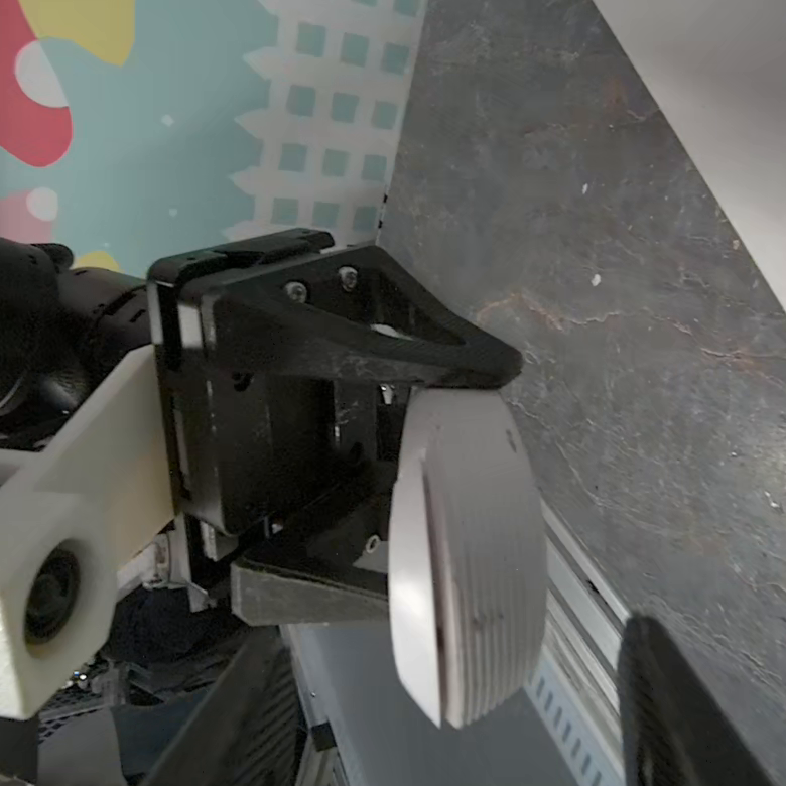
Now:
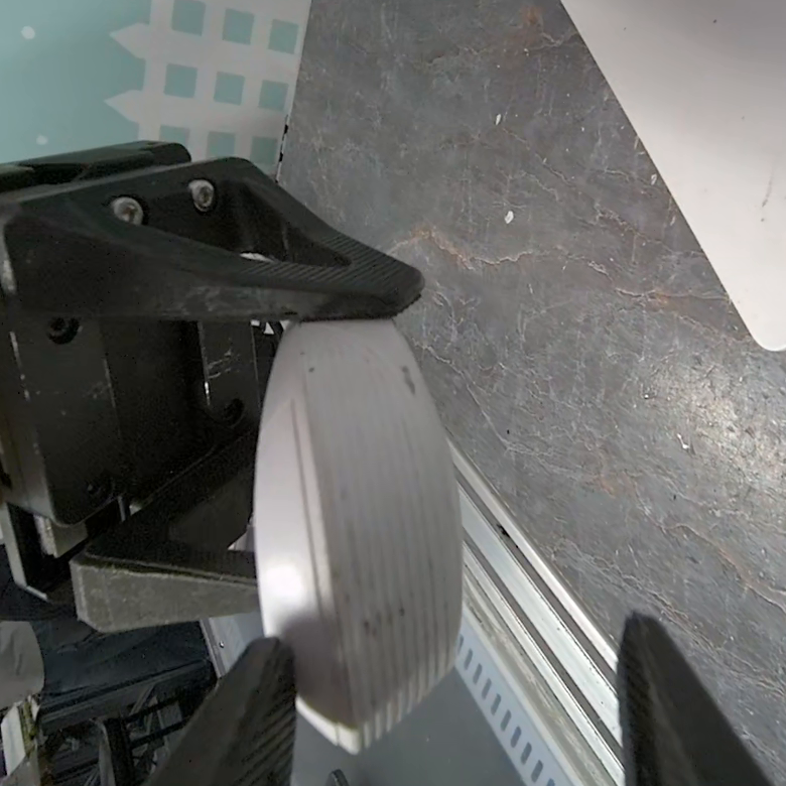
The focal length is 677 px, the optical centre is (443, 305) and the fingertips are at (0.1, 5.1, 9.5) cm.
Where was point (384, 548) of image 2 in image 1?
[489, 567]
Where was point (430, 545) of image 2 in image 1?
[524, 570]
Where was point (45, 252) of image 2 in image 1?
[239, 323]
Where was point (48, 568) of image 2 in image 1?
[210, 569]
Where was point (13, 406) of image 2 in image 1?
[202, 437]
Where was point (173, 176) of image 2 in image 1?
[328, 263]
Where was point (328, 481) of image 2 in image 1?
[449, 511]
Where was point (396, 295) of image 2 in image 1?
[502, 371]
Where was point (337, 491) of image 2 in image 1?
[456, 519]
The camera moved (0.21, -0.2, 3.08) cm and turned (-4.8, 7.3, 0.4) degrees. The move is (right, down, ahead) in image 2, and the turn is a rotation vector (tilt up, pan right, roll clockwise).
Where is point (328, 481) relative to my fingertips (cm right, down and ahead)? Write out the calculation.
In image 1: (449, 511)
Lens distortion: small
Without the rotation = (449, 511) rotated by (4.8, -7.3, -0.4) degrees = (364, 452)
Shift in x = 364 - 328 = 36 px
Pixels from centre = 364 - 443 = -79 px
Depth = (focal length · move right - pixels from centre · move ahead) / shift = (677 · 0.21 - (-79) · 3.08) / 36 = (142.17 - (-243.32)) / 36 = 385.49 / 36 = 10.7 cm
Right of the camera ≈ -1.8 cm
Down from the camera ≈ 2.6 cm
From the fingertips = (right, down, depth) - fingertips = (-1.8, 2.6, 10.7) - (0.1, 5.1, 9.5) = (-1.9, -2.5, 1.2) cm
Between the fingers? no
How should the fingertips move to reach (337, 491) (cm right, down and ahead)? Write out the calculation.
In image 1: (456, 519)
Lens distortion: small
Without the rotation = (456, 519) rotated by (4.8, -7.3, -0.4) degrees = (371, 459)
Shift in x = 371 - 337 = 34 px
Pixels from centre = 371 - 443 = -72 px
Depth = (focal length · move right - pixels from centre · move ahead) / shift = (677 · 0.21 - (-72) · 3.08) / 34 = (142.17 - (-221.76)) / 34 = 363.93 / 34 = 10.7 cm
Right of the camera ≈ -1.7 cm
Down from the camera ≈ 2.7 cm
From the fingertips = (right, down, depth) - fingertips = (-1.7, 2.7, 10.7) - (0.1, 5.1, 9.5) = (-1.8, -2.4, 1.2) cm
Between the fingers? no
